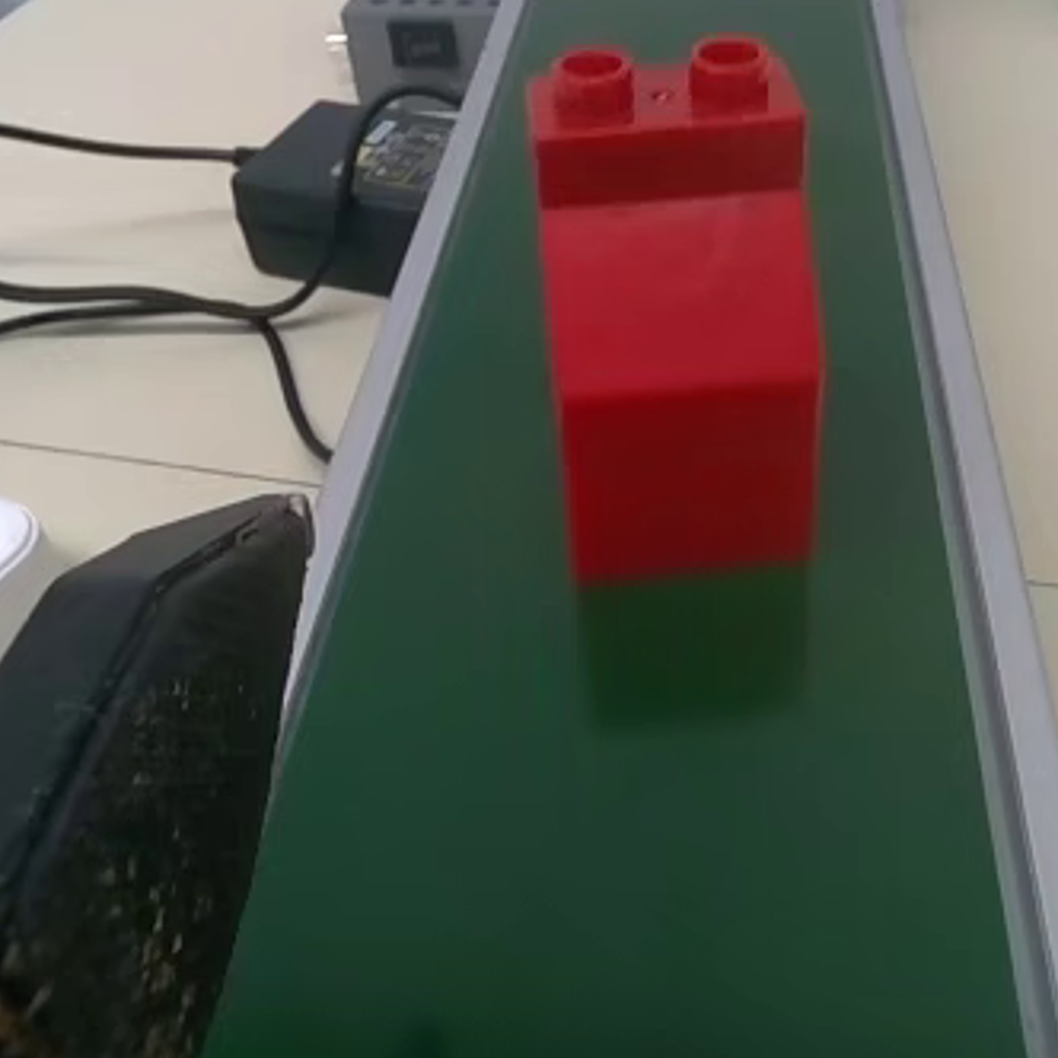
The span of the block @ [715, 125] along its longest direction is 3.3 cm.
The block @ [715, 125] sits 15.3 cm from the camera.
